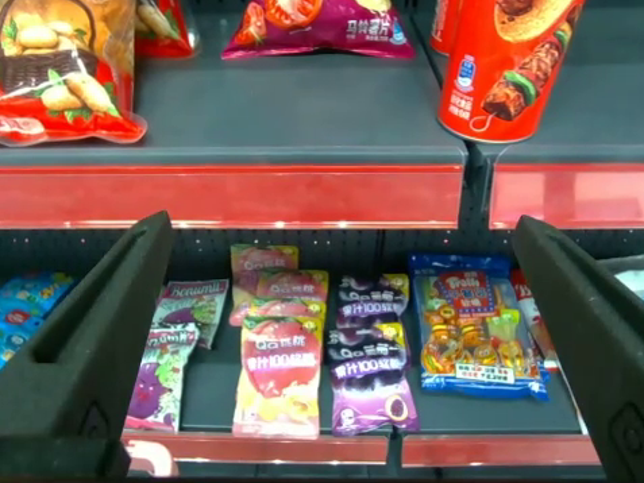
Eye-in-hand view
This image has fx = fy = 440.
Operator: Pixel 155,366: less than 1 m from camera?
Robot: yes
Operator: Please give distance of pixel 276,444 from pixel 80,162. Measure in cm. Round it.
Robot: 42
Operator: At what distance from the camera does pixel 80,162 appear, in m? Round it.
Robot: 0.27
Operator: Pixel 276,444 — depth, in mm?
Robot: 550
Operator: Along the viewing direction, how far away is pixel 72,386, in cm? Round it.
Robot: 7
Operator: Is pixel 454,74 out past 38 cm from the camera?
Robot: no
